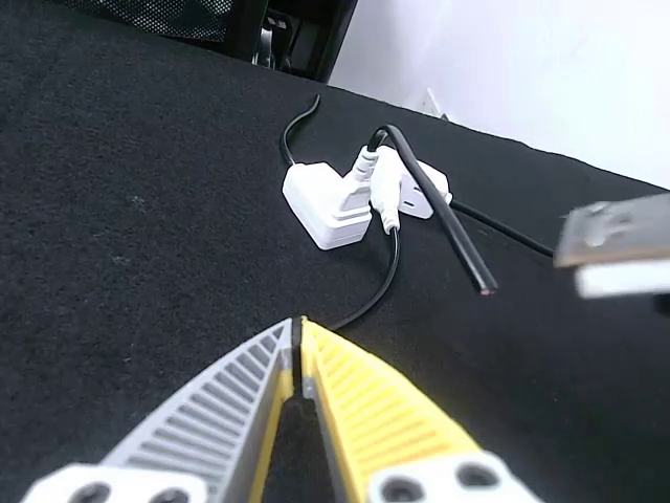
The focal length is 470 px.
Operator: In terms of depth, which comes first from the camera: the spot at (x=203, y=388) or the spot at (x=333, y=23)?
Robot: spot at (x=203, y=388)
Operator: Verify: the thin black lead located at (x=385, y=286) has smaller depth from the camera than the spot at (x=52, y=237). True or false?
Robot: false
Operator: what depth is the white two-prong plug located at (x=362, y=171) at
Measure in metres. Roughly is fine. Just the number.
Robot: 0.23
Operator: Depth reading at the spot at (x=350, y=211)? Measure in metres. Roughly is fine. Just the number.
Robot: 0.24
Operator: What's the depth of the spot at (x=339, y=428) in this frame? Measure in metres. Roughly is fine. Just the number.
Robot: 0.10
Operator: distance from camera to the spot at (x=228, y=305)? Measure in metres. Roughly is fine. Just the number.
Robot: 0.20
